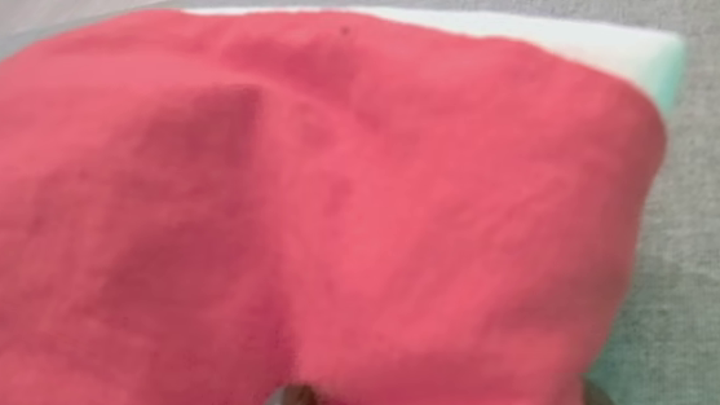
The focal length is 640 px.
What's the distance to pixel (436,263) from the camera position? 84 mm.
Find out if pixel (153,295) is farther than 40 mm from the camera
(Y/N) Y.
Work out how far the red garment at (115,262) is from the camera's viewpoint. 94 mm.
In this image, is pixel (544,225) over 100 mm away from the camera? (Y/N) N.
